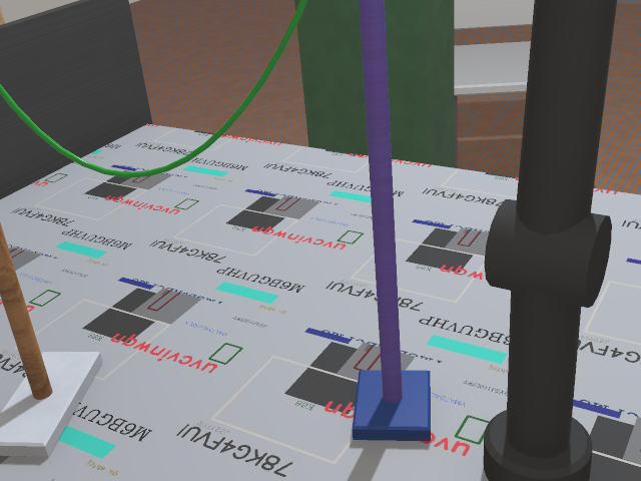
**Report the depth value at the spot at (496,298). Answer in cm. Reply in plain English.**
80.5 cm from the camera.

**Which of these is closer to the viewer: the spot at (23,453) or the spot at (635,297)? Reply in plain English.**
The spot at (23,453), by the look of it.

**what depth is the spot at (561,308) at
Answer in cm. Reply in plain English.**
It's 50.2 cm away.

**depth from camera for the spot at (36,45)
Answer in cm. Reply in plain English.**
Looks like 113.3 cm.

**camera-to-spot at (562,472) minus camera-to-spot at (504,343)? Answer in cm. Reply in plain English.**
Something like -18.8 cm.

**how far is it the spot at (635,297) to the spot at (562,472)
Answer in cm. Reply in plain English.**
I get 29.4 cm.

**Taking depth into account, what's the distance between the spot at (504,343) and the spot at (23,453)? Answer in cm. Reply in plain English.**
roughly 42.8 cm

